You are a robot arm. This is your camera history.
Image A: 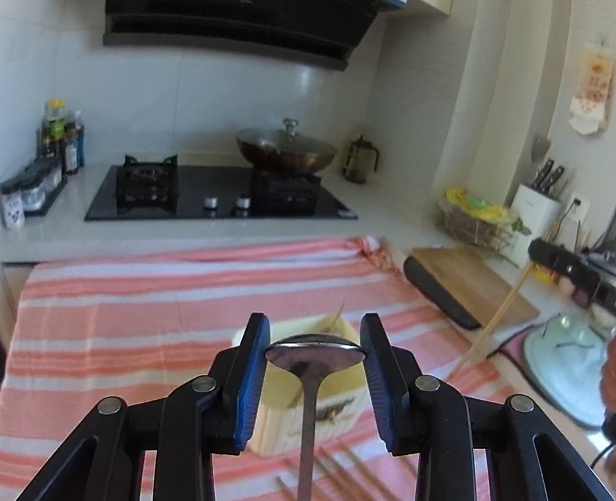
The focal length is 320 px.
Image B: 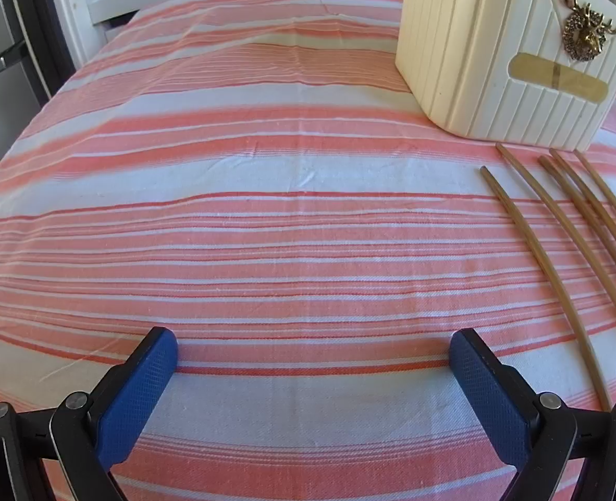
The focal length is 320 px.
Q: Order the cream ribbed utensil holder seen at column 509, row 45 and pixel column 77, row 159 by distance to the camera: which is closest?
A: The cream ribbed utensil holder seen at column 509, row 45
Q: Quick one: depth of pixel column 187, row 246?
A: Around 0.133 meters
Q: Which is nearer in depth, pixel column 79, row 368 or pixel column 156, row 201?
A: Pixel column 79, row 368
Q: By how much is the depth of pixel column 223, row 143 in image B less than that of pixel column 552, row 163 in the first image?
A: 0.590 meters
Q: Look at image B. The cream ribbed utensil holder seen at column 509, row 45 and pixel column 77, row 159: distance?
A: Around 0.273 meters
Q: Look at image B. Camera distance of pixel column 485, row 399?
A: Around 0.075 meters
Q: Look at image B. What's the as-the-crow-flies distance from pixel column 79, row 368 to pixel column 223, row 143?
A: Around 0.136 meters
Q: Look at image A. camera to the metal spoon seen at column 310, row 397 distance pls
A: Around 0.109 meters
